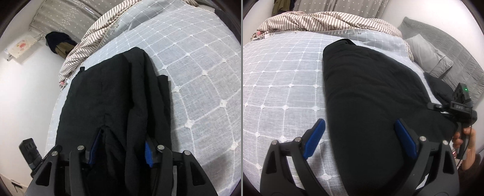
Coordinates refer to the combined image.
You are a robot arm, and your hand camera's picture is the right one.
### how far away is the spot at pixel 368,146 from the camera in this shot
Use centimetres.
The camera is 9.1 centimetres from the spot at pixel 368,146.

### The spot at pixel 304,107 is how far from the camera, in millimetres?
154 millimetres, roughly.

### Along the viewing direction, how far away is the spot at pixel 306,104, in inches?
It's roughly 6.3 inches from the lens.

